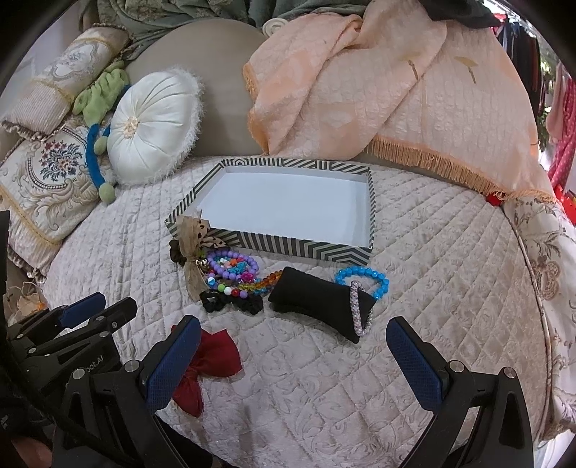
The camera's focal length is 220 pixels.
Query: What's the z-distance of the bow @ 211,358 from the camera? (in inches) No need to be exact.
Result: 8
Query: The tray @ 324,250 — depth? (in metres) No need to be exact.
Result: 0.28
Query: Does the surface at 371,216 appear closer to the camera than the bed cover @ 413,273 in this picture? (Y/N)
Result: N.
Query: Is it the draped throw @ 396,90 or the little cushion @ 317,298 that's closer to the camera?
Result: little cushion
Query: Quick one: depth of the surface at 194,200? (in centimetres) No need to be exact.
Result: 39
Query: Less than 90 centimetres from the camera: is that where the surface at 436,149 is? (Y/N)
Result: Y.
